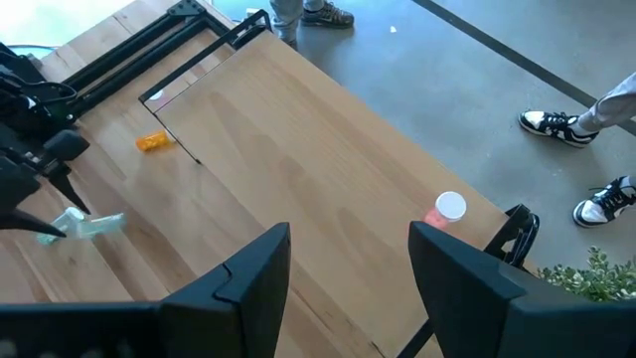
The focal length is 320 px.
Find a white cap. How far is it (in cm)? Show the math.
Pixel: (449, 203)
Edge pixels: (440, 195), (462, 216)
Span in the image = sqrt((462 - 440)**2 + (216 - 195)**2) = 30 px
Real span ~ 2.6 cm
Distance from the camera = focal length * real span / span in the image = 320 * 2.6 / 30 = 27.7 cm
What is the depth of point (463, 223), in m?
0.35
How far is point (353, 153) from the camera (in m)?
0.38
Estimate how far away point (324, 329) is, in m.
0.45
